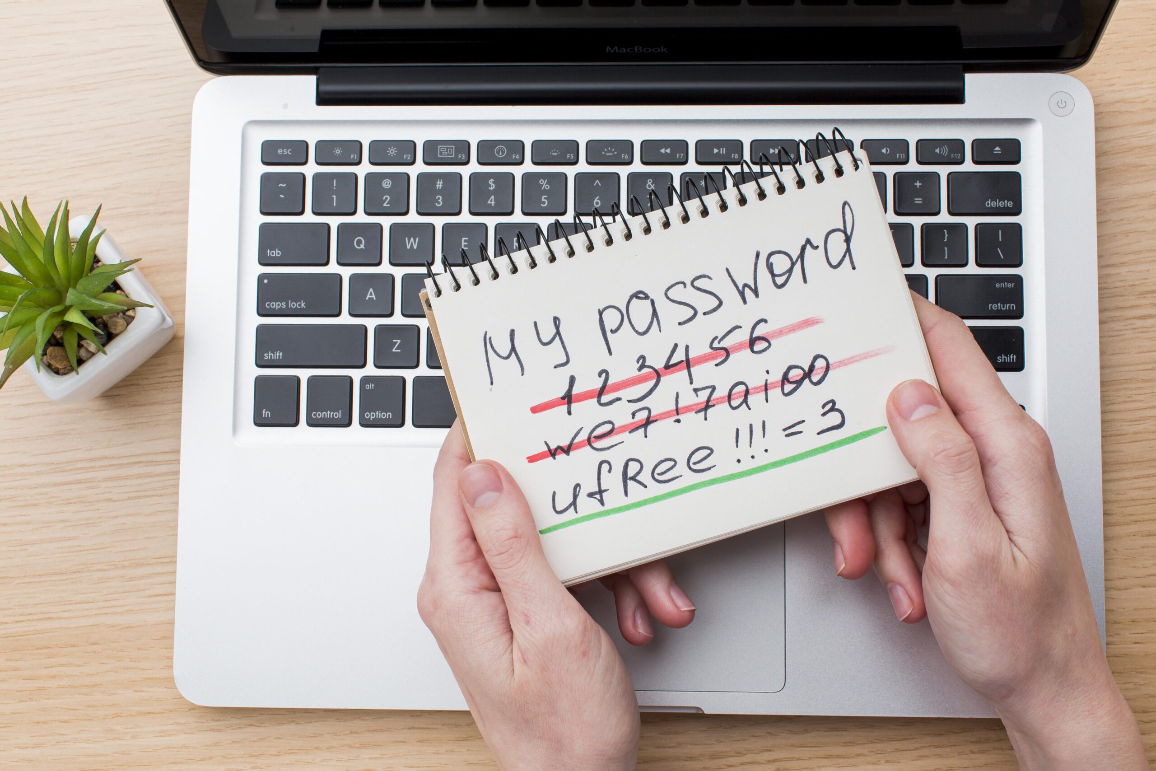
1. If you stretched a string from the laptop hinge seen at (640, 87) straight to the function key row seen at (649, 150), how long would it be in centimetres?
around 2.4cm
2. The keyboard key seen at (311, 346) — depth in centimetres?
around 31.7cm
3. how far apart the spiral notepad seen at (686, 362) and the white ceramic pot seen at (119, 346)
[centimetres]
around 20.0cm
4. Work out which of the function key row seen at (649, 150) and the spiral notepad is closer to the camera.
the spiral notepad
